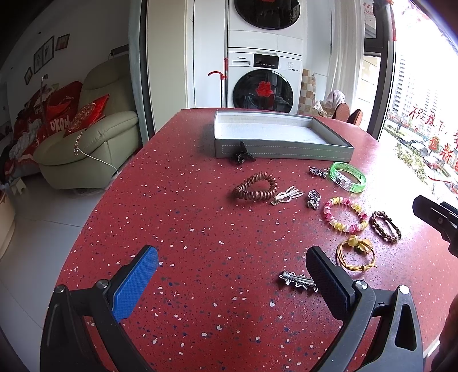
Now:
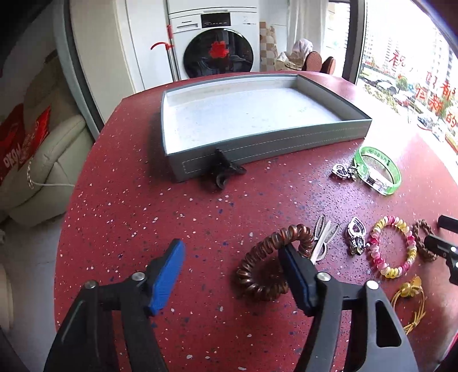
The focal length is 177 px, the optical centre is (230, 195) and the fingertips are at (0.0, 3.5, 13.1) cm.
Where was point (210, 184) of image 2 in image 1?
[234, 162]
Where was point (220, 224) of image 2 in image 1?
[233, 177]
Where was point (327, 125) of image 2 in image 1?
[313, 144]
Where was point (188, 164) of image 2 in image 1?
[224, 147]
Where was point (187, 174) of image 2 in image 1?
[222, 154]
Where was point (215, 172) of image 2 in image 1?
[237, 154]
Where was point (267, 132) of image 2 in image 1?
[274, 140]
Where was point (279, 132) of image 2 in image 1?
[281, 142]
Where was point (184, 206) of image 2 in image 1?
[216, 167]
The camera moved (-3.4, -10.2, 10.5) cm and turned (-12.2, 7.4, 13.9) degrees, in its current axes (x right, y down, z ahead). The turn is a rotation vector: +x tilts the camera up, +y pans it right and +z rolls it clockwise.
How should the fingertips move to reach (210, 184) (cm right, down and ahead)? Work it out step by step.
Same point in image 1: (234, 162)
Lens distortion: small
Corrected for the turn = (234, 162) rotated by (12.2, -7.4, -13.9) degrees = (197, 123)
Shift in y = 123 − 184 = -61 px
Pixels from centre = 123 − 195 = -72 px
Depth = (focal length × move down − pixels from centre × move ahead) ÷ shift = (177 × (-10.2) − (-72) × 10.5) ÷ (-61) = (-1805.4 − (-756)) ÷ (-61) = -1049.4 ÷ (-61) = 17.2 cm
Right of the camera = (x − centre x) × depth ÷ focal length = (210 − 230) × 17.2 ÷ 177 = -1.9 cm
Down from the camera = (y − centre y) × depth ÷ focal length = (184 − 195) × 17.2 ÷ 177 = -1.1 cm
From the fingertips = (right, down, depth) − fingertips = (-1.9, -1.1, 17.2) − (0.0, 3.5, 13.1) = (-1.9, -4.6, 4.1) cm
Between the fingers? no
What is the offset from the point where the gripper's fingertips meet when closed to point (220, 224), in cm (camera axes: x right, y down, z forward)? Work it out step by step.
Same point in image 1: (233, 177)
Lens distortion: small
Corrected for the turn = (233, 177) rotated by (12.2, -7.4, -13.9) degrees = (200, 140)
Shift in y = 140 − 224 = -84 px
Pixels from centre = 140 − 195 = -55 px
Depth = (focal length × move down − pixels from centre × move ahead) ÷ shift = (177 × (-10.2) − (-55) × 10.5) ÷ (-84) = (-1805.4 − (-577.5)) ÷ (-84) = -1227.9 ÷ (-84) = 14.6 cm
Right of the camera = (x − centre x) × depth ÷ focal length = (220 − 230) × 14.6 ÷ 177 = -0.8 cm
Down from the camera = (y − centre y) × depth ÷ focal length = (224 − 195) × 14.6 ÷ 177 = 2.4 cm
From the fingertips = (right, down, depth) − fingertips = (-0.8, 2.4, 14.6) − (0.0, 3.5, 13.1) = (-0.8, -1.1, 1.5) cm
Between the fingers? no
